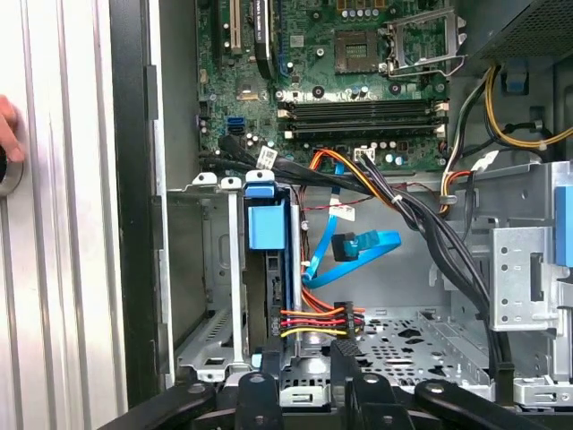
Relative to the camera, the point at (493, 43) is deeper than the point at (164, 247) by 0.073m.
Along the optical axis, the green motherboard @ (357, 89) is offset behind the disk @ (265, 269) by 0.119m.
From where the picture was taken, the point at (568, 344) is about 0.206m away.
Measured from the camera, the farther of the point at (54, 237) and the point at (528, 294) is the point at (54, 237).
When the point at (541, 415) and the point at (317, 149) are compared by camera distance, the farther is the point at (317, 149).
